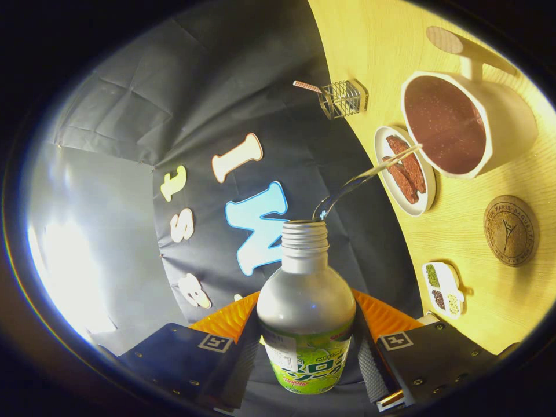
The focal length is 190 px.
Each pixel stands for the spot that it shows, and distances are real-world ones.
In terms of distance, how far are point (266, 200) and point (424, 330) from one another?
0.669 meters

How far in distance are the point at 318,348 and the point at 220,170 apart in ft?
2.883

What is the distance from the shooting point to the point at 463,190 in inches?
5.80

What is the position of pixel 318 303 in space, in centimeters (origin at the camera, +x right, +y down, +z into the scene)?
(2.0, 5.8, 8.7)

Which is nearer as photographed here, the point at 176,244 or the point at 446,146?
the point at 446,146

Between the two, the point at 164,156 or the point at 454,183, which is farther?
the point at 164,156

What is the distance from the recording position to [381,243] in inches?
19.75

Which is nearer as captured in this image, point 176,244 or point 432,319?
point 432,319

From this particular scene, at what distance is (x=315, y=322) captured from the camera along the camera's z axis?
82 mm

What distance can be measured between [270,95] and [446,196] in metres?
0.880

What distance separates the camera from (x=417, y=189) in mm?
253

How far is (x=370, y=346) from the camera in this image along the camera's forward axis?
0.058 meters

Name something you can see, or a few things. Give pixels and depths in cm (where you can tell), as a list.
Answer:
- small white oval dish (405, 170): 27.7 cm
- bottle (306, 300): 8.9 cm
- cup (461, 125)
- pale wood-grain tabletop (487, 289)
- thin clear stream (362, 181)
- wire rack (343, 99)

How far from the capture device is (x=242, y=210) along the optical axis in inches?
29.43

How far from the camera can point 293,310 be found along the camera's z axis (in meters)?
0.087

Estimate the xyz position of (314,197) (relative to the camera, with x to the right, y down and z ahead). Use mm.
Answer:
(121, -41, 620)

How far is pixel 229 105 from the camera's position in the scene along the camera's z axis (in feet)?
2.656

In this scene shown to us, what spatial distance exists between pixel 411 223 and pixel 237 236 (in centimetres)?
61.3
